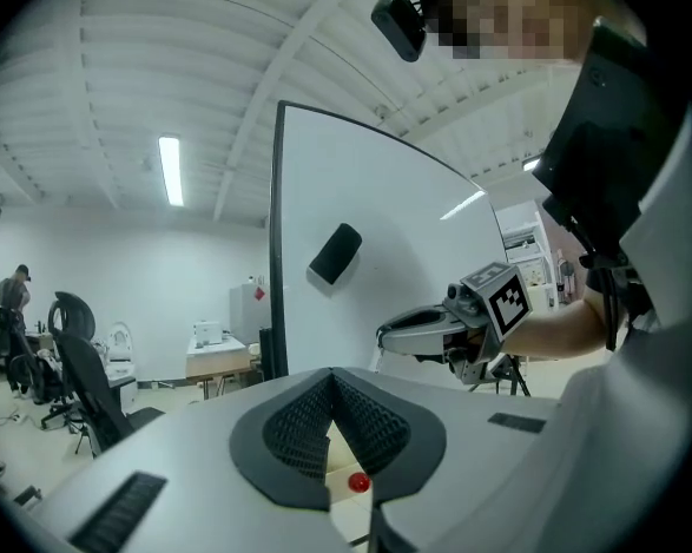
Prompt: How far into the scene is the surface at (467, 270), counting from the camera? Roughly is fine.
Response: Close to 22 inches.

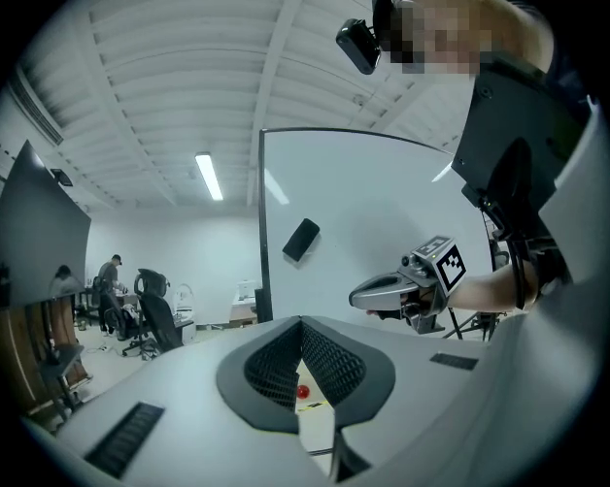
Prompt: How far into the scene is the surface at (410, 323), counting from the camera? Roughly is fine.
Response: Close to 8 inches.

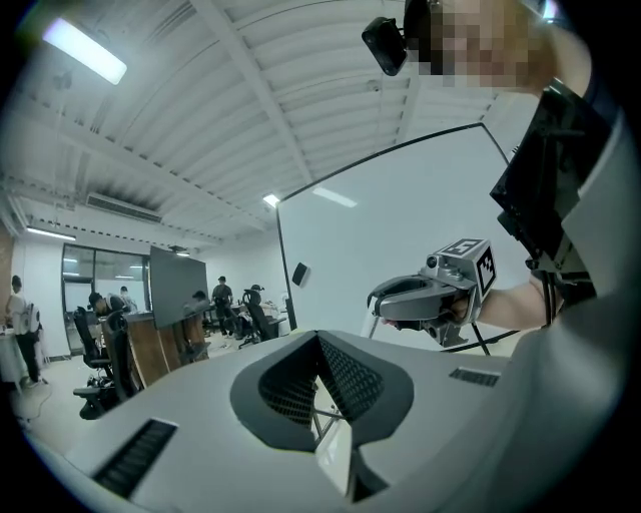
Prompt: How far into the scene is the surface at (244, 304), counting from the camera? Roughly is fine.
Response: Close to 57 inches.

